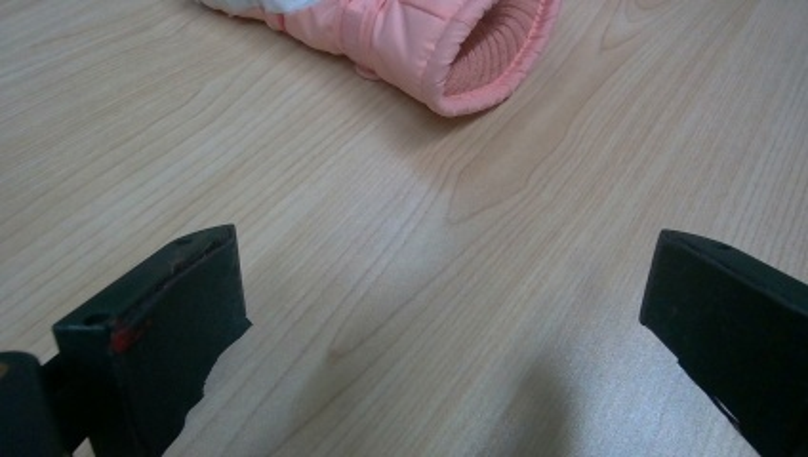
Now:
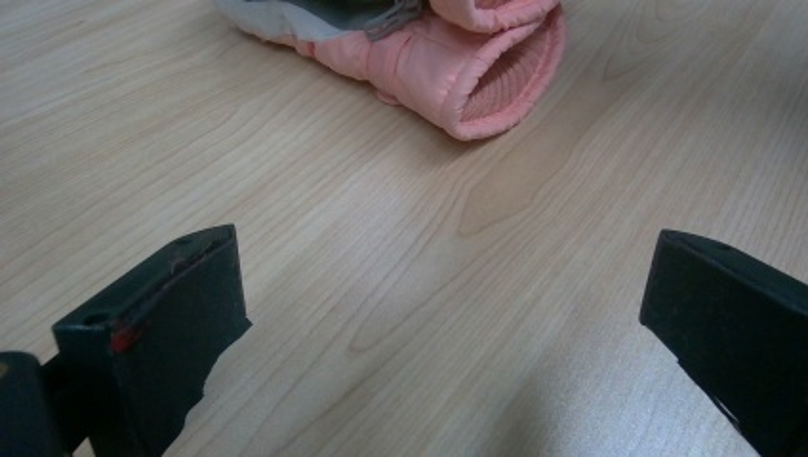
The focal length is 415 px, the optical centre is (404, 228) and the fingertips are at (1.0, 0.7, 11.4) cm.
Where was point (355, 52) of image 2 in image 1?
[327, 22]
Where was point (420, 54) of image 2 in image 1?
[396, 20]
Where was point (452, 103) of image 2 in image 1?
[433, 75]
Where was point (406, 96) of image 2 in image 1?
[384, 69]
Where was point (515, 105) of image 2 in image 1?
[505, 76]
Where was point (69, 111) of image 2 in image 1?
[12, 91]
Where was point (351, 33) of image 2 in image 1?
[322, 1]
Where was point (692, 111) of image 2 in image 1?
[696, 82]
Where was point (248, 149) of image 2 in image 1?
[215, 131]
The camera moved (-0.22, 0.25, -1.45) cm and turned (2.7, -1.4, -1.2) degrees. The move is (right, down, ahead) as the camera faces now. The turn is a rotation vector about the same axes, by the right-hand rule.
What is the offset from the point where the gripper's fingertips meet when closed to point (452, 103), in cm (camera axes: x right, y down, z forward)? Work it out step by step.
Same point in image 1: (433, 75)
Lens distortion: small
Corrected for the turn = (433, 75) rotated by (-2.7, 1.4, 1.2) degrees = (446, 97)
Parallax in x = 446 - 452 = -6 px, too small to triangulate
Depth ≈ 16.2 cm
Right of the camera = (x - centre x) × depth / focal length = (452 - 404) × 16.2 / 415 = 1.9 cm
Down from the camera = (y - centre y) × depth / focal length = (103 - 228) × 16.2 / 415 = -4.9 cm
Offset = (right, down, depth) - fingertips = (1.9, -4.9, 16.2) - (1.0, 0.7, 11.4) = (0.9, -5.6, 4.8) cm
Between the fingers? no
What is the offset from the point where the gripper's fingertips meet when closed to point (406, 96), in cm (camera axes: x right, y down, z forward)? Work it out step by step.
Same point in image 1: (384, 69)
Lens distortion: small
Corrected for the turn = (384, 69) rotated by (-2.7, 1.4, 1.2) degrees = (397, 91)
Parallax in x = 397 - 406 = -9 px, too small to triangulate
Depth ≈ 18.3 cm
Right of the camera = (x - centre x) × depth / focal length = (406 - 404) × 18.3 / 415 = 0.1 cm
Down from the camera = (y - centre y) × depth / focal length = (96 - 228) × 18.3 / 415 = -5.8 cm
Offset = (right, down, depth) - fingertips = (0.1, -5.8, 18.3) - (1.0, 0.7, 11.4) = (-0.9, -6.5, 6.9) cm
Between the fingers? no
